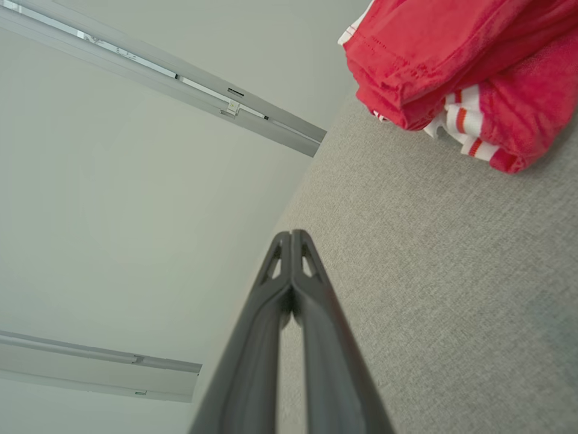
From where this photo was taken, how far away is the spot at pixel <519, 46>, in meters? about 0.136 meters
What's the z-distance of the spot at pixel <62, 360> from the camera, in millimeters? about 988 millimeters
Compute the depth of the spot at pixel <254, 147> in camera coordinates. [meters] about 0.725 meters
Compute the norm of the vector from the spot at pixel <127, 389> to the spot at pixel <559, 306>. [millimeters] about 1268 millimeters
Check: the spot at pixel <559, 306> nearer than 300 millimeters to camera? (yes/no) yes
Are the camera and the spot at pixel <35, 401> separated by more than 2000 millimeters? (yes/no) no
